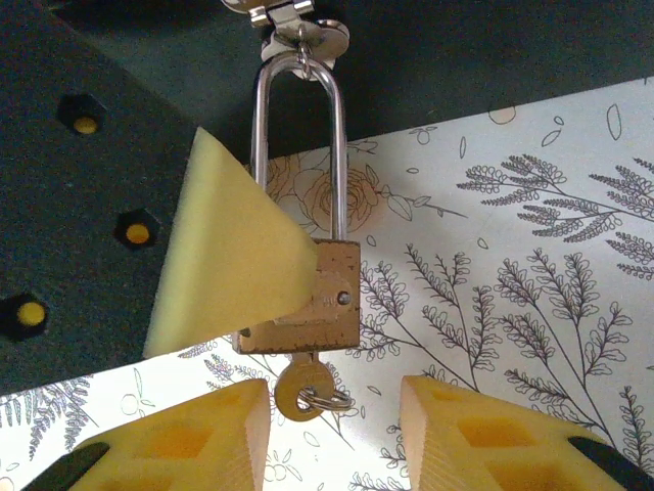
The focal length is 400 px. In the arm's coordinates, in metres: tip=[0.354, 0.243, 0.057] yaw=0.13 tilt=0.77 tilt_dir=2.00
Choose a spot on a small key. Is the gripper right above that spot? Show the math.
Small key: pixel (304, 389)
Spot straight below the gripper: (339, 395)
Error right in the image ≈ -0.007 m
Error up in the image ≈ 0.002 m
Image right, in the arm's axes = (cos(yaw), sin(yaw)) = (cos(0.13), sin(0.13)) = (0.992, 0.130)
Image up, in the arm's axes = (-sin(yaw), cos(yaw)) = (-0.130, 0.992)
Move = error right × image right + error up × image up = -0.007 × (0.992, 0.130) + 0.002 × (-0.130, 0.992) = (-0.007, 0.001) m
Goal = tip + move = (0.354, 0.243) + (-0.007, 0.001) = (0.347, 0.244) m
Length of the move = √((-0.007)² + 0.001²) = 0.007 m
Lined up (within 0.02 m)? 0.007 < 0.02, so yes
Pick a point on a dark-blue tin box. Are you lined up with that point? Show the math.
Dark-blue tin box: pixel (450, 61)
Spot straight below the gripper: (339, 395)
Error right in the image ≈ 0.035 m
Error up in the image ≈ 0.090 m
Image right, in the arm's axes = (cos(yaw), sin(yaw)) = (cos(0.13), sin(0.13)) = (0.992, 0.130)
Image up, in the arm's axes = (-sin(yaw), cos(yaw)) = (-0.130, 0.992)
Move = error right × image right + error up × image up = 0.035 × (0.992, 0.130) + 0.090 × (-0.130, 0.992) = (0.023, 0.094) m
Goal = tip + move = (0.354, 0.243) + (0.023, 0.094) = (0.377, 0.337) m
Length of the move = √(0.023² + 0.094²) = 0.097 m
Lined up (within 0.02 m)? 0.097 ≥ 0.02, so no
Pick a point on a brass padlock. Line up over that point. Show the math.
Brass padlock: pixel (317, 297)
Spot straight below the gripper: (339, 395)
Error right in the image ≈ -0.001 m
Error up in the image ≈ 0.022 m
Image right, in the arm's axes = (cos(yaw), sin(yaw)) = (cos(0.13), sin(0.13)) = (0.992, 0.130)
Image up, in the arm's axes = (-sin(yaw), cos(yaw)) = (-0.130, 0.992)
Move = error right × image right + error up × image up = -0.001 × (0.992, 0.130) + 0.022 × (-0.130, 0.992) = (-0.004, 0.022) m
Goal = tip + move = (0.354, 0.243) + (-0.004, 0.022) = (0.350, 0.265) m
Length of the move = √((-0.004)² + 0.022²) = 0.022 m
Already lined up (within 0.02 m)? 0.022 ≥ 0.02, so no
